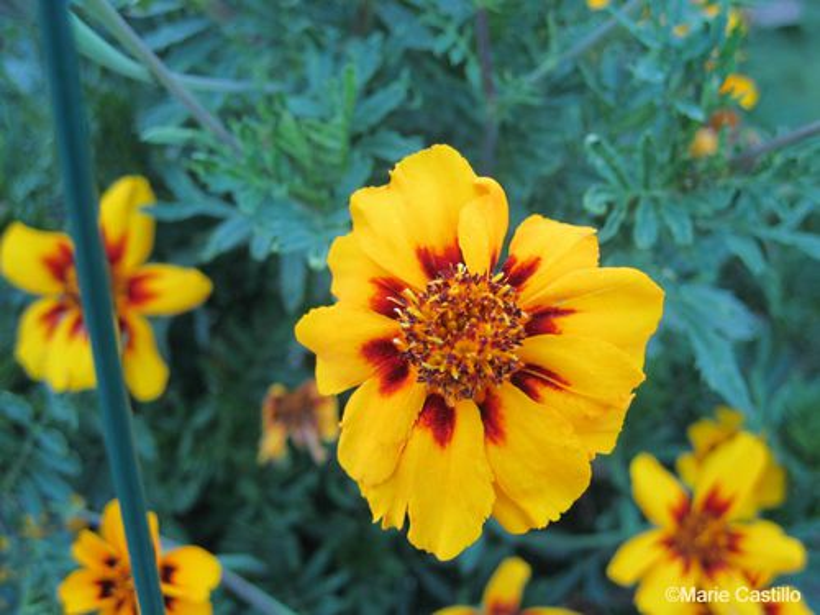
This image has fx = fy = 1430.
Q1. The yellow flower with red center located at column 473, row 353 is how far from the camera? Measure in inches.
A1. 7 in

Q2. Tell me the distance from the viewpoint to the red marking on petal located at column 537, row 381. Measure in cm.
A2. 17 cm

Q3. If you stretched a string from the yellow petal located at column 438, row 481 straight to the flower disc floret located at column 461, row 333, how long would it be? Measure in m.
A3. 0.02 m

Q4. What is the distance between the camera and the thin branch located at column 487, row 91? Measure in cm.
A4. 22 cm

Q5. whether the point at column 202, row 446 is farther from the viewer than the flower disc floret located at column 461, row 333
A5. yes

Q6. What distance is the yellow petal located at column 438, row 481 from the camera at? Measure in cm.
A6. 17 cm

